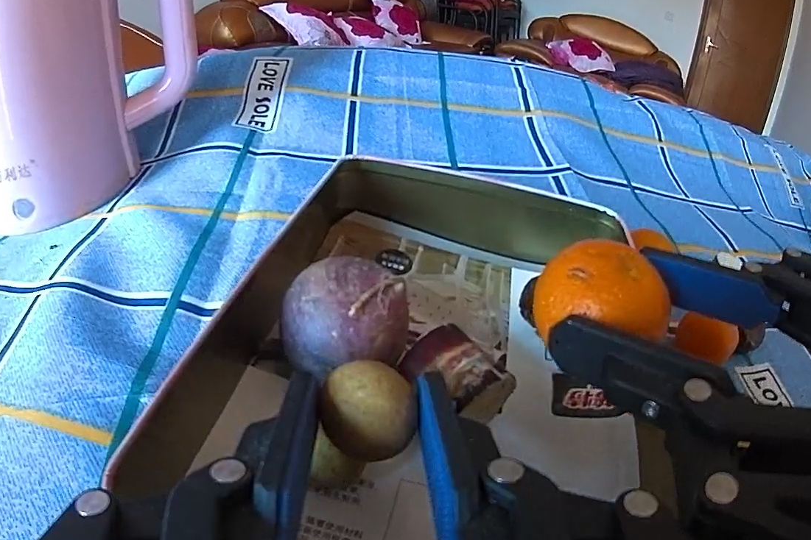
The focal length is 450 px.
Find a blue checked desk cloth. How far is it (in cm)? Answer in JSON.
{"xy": [4, 358], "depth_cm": 15.1}
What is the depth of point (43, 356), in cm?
15.4
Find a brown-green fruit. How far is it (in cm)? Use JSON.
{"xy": [369, 411], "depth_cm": 10.8}
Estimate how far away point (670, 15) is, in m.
2.797
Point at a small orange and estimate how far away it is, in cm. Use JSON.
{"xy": [602, 282], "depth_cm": 12.0}
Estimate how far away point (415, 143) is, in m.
0.339
